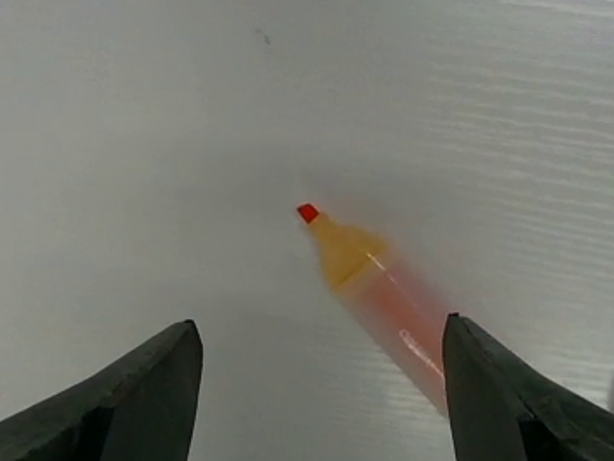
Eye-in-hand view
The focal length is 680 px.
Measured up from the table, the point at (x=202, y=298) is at 0 mm.
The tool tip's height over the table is 70 mm.
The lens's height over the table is 207 mm.
